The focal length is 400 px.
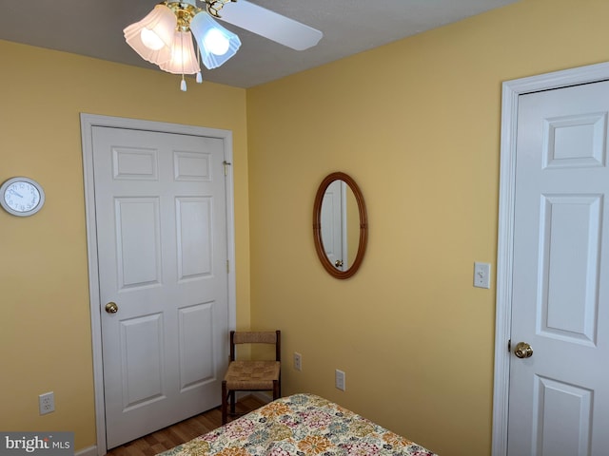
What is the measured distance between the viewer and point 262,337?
2.96 meters

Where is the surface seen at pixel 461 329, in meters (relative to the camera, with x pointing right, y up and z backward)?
(0.78, -0.50, -1.98)

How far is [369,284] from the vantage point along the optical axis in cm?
238

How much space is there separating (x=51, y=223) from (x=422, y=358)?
2214 mm

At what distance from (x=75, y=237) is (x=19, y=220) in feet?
0.97

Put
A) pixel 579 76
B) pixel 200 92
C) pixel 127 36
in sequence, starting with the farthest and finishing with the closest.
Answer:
1. pixel 200 92
2. pixel 579 76
3. pixel 127 36

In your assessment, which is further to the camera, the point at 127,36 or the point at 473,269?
the point at 473,269

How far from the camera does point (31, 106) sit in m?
2.21

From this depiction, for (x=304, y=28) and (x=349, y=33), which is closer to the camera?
(x=304, y=28)

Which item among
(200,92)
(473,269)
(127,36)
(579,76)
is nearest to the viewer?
(127,36)

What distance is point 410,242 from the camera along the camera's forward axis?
2.16 metres

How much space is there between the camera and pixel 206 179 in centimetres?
296

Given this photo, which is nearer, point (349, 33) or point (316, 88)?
point (349, 33)

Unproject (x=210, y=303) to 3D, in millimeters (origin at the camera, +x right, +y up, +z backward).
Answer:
(-715, -577, -3041)

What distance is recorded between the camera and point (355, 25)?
194 cm

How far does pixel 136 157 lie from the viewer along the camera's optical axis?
8.57 ft

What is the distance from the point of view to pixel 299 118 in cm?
274

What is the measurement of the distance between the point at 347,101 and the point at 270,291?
59.4 inches

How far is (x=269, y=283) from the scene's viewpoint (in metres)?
3.08

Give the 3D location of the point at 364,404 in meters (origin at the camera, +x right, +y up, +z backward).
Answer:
(0.37, -1.09, -2.46)

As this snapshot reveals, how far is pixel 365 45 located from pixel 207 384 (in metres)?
2.60

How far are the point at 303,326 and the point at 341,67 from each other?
68.6 inches

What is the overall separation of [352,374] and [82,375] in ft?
5.44
